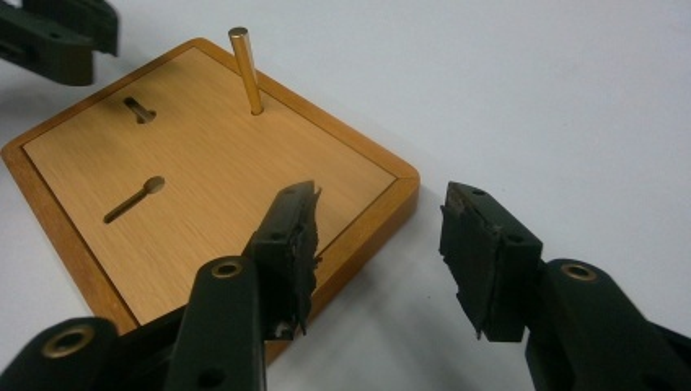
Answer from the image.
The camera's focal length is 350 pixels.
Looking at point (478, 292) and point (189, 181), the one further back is point (189, 181).
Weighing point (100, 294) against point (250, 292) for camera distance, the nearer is point (250, 292).
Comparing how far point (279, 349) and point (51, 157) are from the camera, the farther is point (51, 157).
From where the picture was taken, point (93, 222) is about 0.142 m away.
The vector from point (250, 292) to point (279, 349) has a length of 0.069 m.
